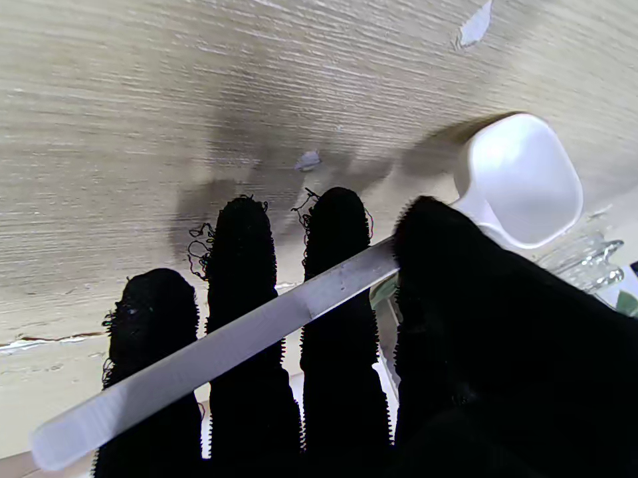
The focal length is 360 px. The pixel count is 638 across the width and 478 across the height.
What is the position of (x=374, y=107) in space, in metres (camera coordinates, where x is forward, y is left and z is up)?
(0.105, -0.016, 0.038)

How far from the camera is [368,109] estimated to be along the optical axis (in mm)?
105

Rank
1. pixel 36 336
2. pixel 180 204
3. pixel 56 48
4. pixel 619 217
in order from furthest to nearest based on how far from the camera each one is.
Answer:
pixel 619 217 > pixel 36 336 > pixel 180 204 > pixel 56 48

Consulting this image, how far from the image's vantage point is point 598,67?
0.390 ft

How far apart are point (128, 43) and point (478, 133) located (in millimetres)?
111

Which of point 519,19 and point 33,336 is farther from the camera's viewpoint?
point 33,336

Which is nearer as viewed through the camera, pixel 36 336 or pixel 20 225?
pixel 20 225

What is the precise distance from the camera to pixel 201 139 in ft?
0.32

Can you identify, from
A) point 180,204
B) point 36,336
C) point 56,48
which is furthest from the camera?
point 36,336

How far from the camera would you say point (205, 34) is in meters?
0.07

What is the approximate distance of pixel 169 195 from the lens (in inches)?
4.42

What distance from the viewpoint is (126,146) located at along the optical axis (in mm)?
91

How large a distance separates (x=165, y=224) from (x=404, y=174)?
90 millimetres

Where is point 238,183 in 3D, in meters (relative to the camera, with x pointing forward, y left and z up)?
(0.117, 0.025, 0.018)

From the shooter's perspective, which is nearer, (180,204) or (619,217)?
(180,204)

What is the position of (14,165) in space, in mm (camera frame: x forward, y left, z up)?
(87, 71, 17)

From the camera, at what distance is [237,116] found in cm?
9.3

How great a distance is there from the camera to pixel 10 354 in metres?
0.17

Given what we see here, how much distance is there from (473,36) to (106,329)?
20.0cm

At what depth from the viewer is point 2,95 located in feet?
0.24

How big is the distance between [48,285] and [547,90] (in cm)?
19.1

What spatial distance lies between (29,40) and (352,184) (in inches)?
3.82
